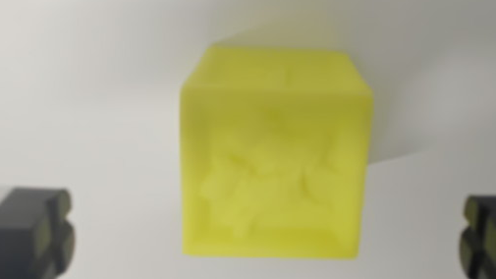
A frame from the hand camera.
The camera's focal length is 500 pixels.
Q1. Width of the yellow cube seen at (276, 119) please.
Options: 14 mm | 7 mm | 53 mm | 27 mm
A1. 53 mm

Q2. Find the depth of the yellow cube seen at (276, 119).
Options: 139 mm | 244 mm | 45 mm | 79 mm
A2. 139 mm

